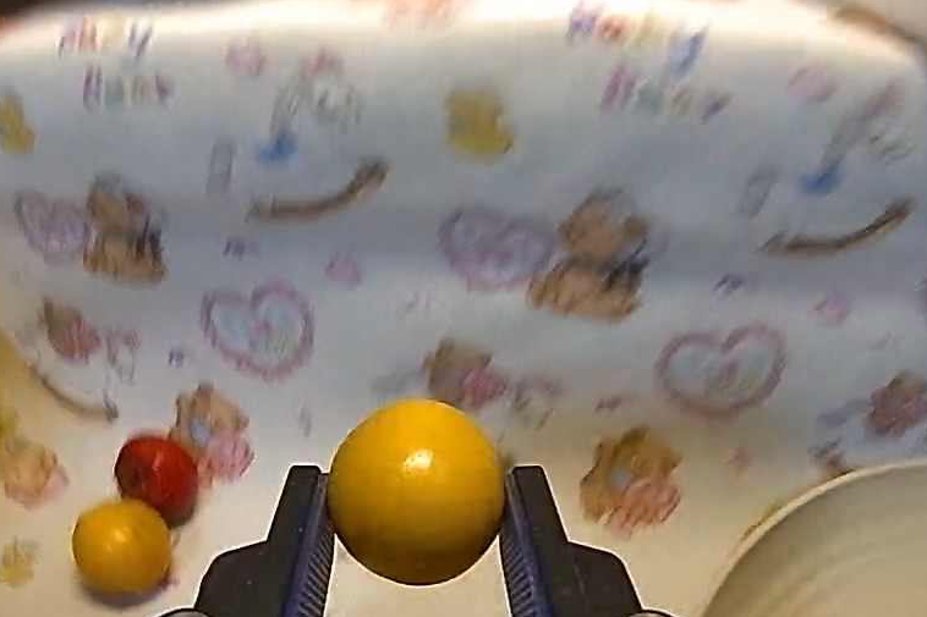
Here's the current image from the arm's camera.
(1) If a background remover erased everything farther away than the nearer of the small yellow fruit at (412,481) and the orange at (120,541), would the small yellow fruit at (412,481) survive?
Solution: Yes.
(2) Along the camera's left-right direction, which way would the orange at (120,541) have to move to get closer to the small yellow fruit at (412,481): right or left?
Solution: Right.
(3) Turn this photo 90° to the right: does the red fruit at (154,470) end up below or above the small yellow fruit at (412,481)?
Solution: Above.
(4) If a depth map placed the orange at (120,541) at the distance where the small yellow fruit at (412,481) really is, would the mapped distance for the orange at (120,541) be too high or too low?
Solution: Too low.
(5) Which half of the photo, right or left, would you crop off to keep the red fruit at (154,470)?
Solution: Right.
